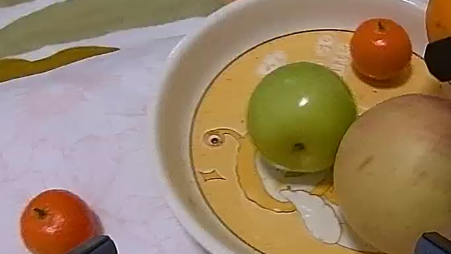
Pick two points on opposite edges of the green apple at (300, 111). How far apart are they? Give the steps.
Real size ~ 5.4 cm
Endpoints: (274, 166), (323, 66)
Size in pixels = sqrt((323 - 274)**2 + (166 - 66)**2) = 111 px
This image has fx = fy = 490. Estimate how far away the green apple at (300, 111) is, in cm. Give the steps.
Distance from the camera = focal length * real size / size in pixels = 490 * 5.4 / 111 = 23.8 cm
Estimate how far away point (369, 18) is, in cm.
30.5
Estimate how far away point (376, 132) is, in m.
0.195
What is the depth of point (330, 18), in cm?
31.0
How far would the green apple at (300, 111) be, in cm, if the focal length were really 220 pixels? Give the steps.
Distance from the camera = focal length * real size / size in pixels = 220 * 5.4 / 111 = 10.7 cm
